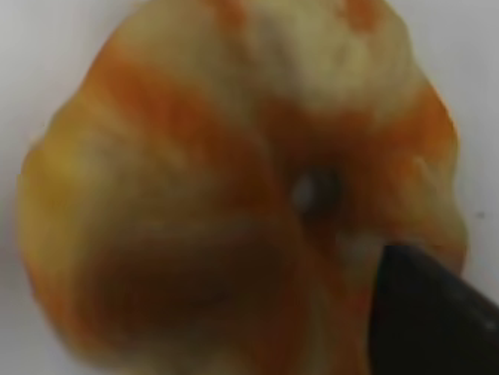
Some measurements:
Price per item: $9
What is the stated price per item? $9
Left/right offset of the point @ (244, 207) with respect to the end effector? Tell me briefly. I'd say 1.6cm right.
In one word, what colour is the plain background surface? White
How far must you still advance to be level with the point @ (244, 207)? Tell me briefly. Roughly 1.9cm.
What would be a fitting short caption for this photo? Blurry orange and cream lumpy object
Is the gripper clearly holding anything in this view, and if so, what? No firm grip is visible; a dark finger-like shape just overlaps the edge of the mottled round object.
